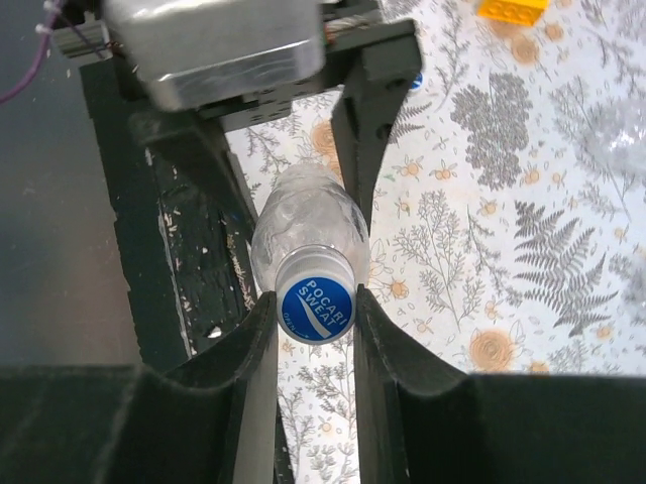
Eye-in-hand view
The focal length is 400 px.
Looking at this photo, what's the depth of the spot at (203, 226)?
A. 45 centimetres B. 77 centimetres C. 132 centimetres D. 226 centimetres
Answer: A
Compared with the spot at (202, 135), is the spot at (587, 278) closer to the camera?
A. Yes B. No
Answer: B
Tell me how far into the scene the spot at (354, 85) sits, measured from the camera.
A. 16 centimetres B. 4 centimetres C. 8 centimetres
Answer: A
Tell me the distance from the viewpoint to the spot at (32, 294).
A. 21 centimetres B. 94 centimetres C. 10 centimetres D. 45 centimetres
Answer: D
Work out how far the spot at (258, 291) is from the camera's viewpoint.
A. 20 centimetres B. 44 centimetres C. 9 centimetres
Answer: B
